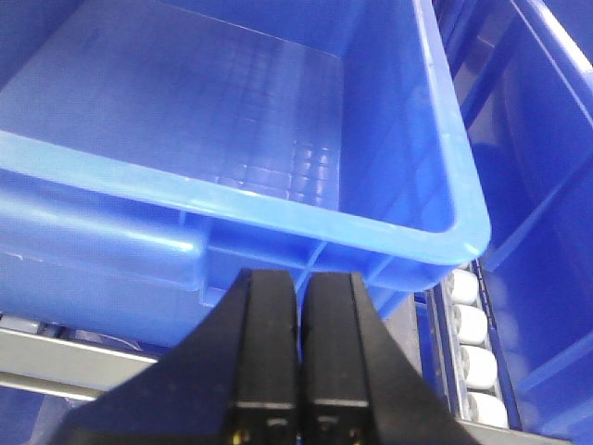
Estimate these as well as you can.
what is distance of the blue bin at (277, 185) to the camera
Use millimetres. 406 millimetres.
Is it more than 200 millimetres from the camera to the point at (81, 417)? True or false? False.
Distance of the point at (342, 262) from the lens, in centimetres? 19.7 centimetres.
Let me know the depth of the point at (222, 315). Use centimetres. 9.7 centimetres.
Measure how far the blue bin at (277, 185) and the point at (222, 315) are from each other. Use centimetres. 31.2 centimetres.
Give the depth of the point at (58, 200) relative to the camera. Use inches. 6.7 inches.
